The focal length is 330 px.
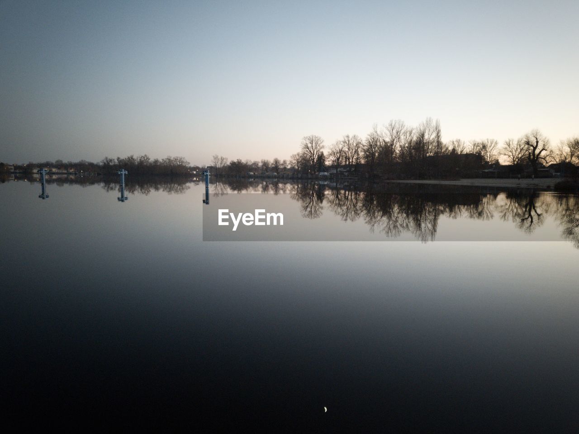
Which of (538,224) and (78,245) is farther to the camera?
(538,224)

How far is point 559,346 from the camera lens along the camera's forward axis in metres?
4.15

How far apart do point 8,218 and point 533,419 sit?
18026 millimetres

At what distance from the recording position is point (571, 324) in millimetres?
4820

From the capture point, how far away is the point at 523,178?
77125 mm

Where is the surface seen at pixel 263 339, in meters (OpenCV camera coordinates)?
(-0.32, 1.53, 4.15)

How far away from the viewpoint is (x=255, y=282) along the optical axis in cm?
647

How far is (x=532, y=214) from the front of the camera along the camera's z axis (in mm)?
17859

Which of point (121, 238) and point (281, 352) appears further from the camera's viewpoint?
point (121, 238)

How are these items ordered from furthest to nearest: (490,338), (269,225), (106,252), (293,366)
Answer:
(269,225)
(106,252)
(490,338)
(293,366)

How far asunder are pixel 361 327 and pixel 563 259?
7.49m

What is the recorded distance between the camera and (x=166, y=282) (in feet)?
20.8

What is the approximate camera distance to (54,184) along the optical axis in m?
47.7

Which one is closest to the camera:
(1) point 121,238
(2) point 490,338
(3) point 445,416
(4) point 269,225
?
(3) point 445,416

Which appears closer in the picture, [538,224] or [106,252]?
[106,252]

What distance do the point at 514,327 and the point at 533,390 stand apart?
1.58 m

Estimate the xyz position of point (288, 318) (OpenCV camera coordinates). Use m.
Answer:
(-0.01, 1.47, 4.81)

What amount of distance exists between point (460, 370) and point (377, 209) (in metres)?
16.3

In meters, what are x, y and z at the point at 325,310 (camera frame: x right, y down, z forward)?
(0.55, 1.45, 5.16)

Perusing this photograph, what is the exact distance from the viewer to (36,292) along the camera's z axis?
18.7ft

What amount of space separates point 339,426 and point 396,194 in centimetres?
3230

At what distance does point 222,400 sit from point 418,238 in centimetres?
960

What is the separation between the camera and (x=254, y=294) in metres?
5.82
